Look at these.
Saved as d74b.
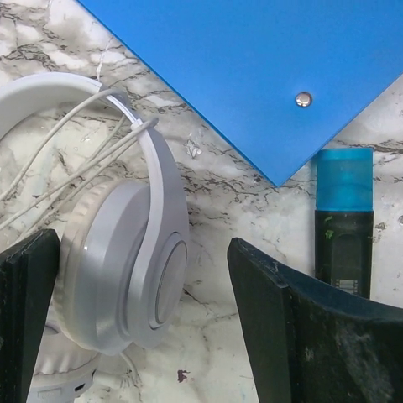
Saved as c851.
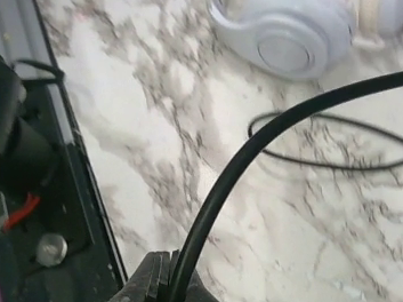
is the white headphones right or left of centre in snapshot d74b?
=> left
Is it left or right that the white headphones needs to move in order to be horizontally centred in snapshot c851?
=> left
